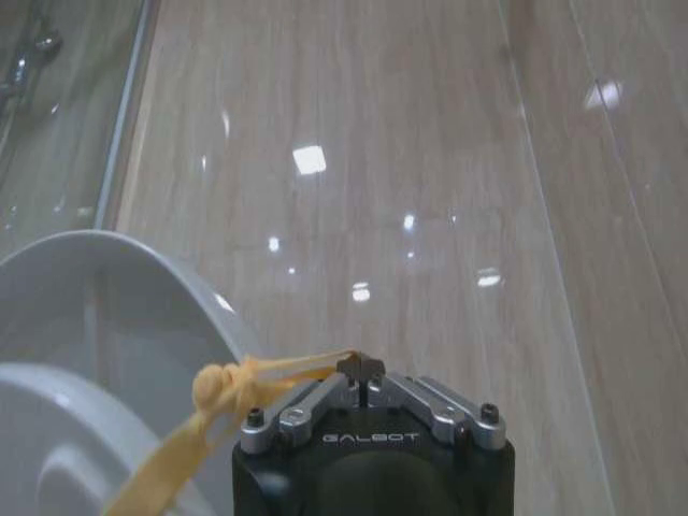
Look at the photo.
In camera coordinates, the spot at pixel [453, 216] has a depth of 0.744 metres.
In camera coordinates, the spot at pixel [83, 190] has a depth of 0.955 metres.
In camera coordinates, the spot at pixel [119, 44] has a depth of 1.171 metres.
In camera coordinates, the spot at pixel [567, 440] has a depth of 0.567 metres.
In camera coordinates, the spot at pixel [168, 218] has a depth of 0.911 metres.
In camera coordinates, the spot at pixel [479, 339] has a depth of 0.655 metres.
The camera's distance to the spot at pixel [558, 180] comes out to 0.572 metres.
